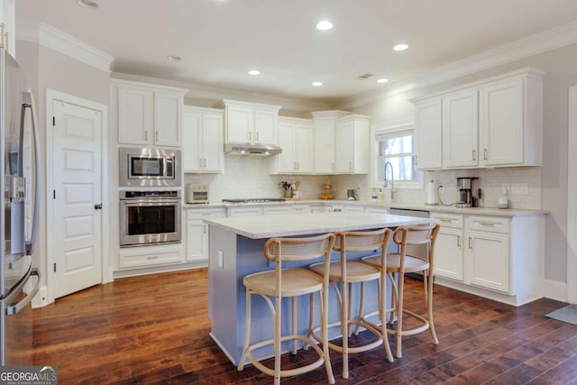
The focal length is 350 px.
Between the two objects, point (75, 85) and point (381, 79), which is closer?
point (75, 85)

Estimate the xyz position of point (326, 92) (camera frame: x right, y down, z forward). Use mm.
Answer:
(669, -1746, 6043)

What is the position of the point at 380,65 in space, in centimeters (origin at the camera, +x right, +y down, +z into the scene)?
(123, -171, 466)

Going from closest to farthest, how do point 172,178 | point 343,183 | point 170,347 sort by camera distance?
point 170,347 < point 172,178 < point 343,183

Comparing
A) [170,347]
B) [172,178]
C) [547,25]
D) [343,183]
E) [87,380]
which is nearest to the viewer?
[87,380]

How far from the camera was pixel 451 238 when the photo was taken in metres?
4.00

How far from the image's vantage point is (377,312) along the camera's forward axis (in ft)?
9.86

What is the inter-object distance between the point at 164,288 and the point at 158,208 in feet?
3.72

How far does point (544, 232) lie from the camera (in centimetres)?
372

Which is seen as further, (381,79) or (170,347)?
(381,79)

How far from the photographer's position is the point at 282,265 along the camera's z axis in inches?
102

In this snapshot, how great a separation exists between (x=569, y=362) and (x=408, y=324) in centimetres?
109

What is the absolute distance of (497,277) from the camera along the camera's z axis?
11.7ft

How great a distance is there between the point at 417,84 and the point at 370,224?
11.2 ft

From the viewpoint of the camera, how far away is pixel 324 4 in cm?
307

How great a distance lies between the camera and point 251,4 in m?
3.09

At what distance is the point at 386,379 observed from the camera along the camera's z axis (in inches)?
86.1

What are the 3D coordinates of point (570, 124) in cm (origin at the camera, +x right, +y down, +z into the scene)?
(287, -69, 352)

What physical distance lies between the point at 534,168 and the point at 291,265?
3.03m

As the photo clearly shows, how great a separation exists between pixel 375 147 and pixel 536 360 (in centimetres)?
405

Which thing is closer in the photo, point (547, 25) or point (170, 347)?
point (170, 347)

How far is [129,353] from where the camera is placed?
2.52 meters

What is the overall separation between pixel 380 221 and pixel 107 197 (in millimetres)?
3366
